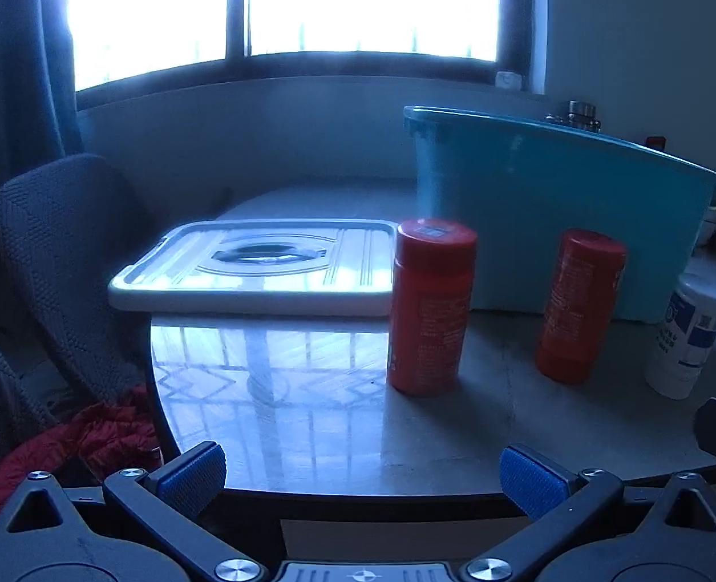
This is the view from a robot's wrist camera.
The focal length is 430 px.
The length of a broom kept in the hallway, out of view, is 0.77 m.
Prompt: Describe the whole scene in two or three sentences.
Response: A table with a shiny surface stands near a bright window, holding a white lid, a large teal tub, two red containers and a white bottle with a blue label. A grey-blue chair with some red fabric on it is at the left. Two gripper fingers with blue pads reach in from the bottom of the view.

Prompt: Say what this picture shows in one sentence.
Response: The picture shows a gripper facing a table by a window, with a teal tub, a white lid and several containers on it.

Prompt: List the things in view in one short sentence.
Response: There is a teal tub, a white lid, two red containers, a white bottle, a table, a chair, red fabric, a curtain and a window.

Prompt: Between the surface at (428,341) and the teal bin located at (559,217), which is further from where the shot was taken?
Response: The teal bin located at (559,217)

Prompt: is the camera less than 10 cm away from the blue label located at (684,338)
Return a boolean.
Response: False

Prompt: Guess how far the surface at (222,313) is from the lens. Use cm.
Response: 37.9 cm

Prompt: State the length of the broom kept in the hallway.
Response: 0.77 m

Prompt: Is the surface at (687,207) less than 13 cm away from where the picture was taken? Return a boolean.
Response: False

